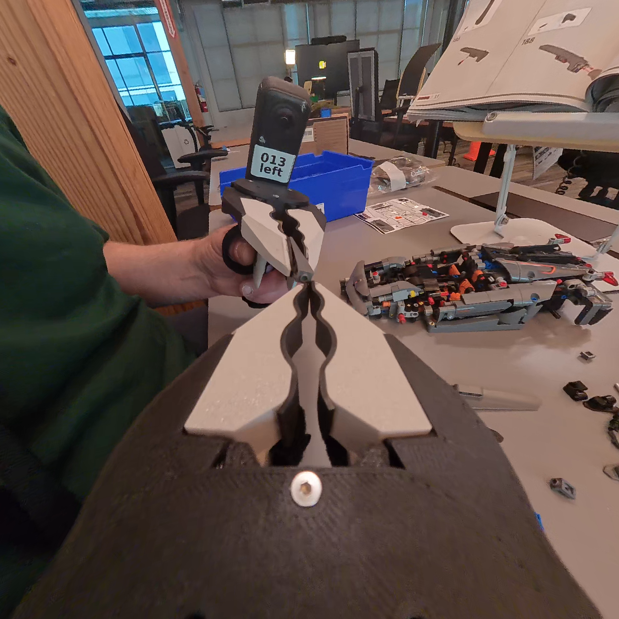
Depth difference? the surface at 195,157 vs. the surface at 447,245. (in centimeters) 82.4 cm
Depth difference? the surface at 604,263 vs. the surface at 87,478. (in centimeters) 20.3 cm
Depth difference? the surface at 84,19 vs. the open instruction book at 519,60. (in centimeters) 361.4 cm
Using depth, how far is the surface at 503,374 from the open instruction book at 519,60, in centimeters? 38.3 cm
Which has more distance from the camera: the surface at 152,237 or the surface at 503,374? the surface at 152,237
